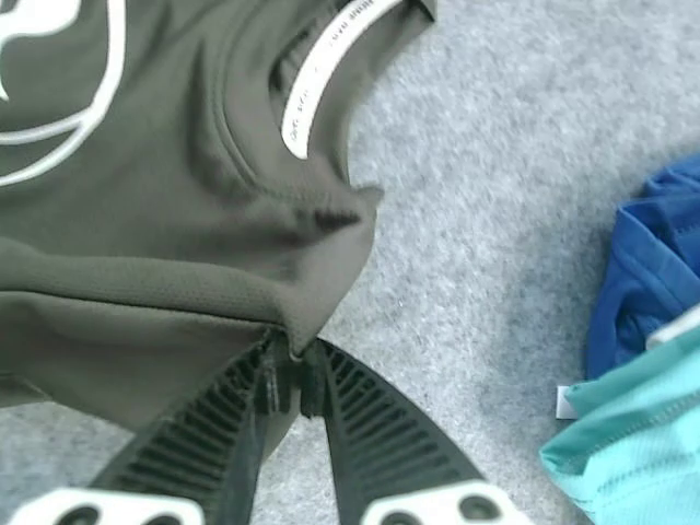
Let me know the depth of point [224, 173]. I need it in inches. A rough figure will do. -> 7
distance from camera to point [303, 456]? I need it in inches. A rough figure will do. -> 8
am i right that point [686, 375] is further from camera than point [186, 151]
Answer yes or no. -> No.
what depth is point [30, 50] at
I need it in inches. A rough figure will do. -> 7
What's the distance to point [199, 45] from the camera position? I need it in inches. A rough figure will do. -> 7
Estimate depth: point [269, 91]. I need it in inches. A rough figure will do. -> 7
